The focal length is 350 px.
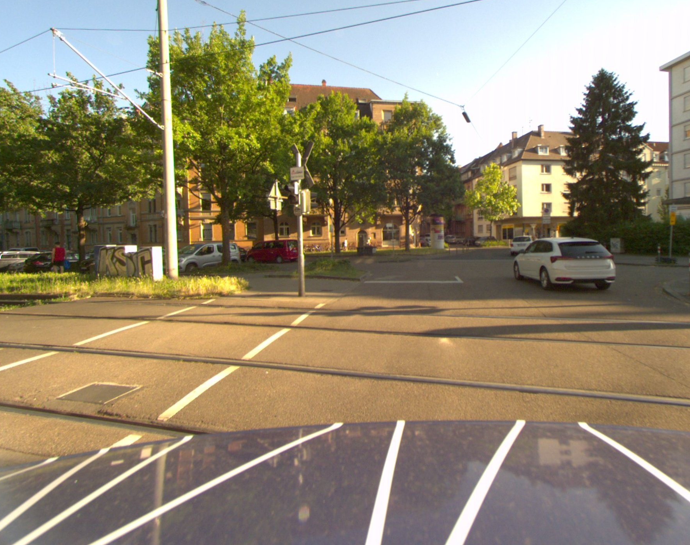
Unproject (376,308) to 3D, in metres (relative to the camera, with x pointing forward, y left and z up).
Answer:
(8.44, -0.82, -0.83)

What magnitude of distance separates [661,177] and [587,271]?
197 ft

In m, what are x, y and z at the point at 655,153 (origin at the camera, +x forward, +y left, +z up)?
(46.70, -48.30, 18.34)

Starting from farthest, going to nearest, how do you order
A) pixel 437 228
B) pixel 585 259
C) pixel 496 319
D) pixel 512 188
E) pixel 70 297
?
pixel 512 188 → pixel 437 228 → pixel 70 297 → pixel 585 259 → pixel 496 319

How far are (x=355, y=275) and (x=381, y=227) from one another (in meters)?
31.2

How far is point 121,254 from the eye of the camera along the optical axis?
1372cm

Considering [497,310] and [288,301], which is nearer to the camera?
[497,310]

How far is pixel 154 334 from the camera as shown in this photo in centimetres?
722

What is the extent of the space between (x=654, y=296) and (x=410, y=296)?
649 centimetres

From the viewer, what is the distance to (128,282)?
1317 centimetres

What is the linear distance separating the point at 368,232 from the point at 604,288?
3895 cm

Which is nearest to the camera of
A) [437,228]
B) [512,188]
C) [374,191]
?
[374,191]

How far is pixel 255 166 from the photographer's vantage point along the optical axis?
18.7 m

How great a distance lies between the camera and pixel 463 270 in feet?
56.0

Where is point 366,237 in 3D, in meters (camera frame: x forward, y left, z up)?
(46.40, -3.17, 4.63)

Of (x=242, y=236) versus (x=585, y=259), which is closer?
(x=585, y=259)

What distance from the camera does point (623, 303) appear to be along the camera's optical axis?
7.41 metres

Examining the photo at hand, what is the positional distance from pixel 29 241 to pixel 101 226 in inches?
769

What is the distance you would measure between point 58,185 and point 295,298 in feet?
76.4

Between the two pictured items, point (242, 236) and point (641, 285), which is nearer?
point (641, 285)

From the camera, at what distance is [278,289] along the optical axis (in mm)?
12602

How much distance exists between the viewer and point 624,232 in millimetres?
21712

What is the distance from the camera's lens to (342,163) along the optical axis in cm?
3566
